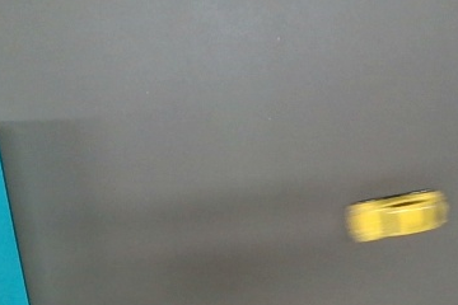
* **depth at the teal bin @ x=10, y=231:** 59 cm.
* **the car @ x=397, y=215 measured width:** 5 cm.
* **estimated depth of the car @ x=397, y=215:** 57 cm.
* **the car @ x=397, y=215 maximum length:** 12 cm.
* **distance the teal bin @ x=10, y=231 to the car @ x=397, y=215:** 46 cm.
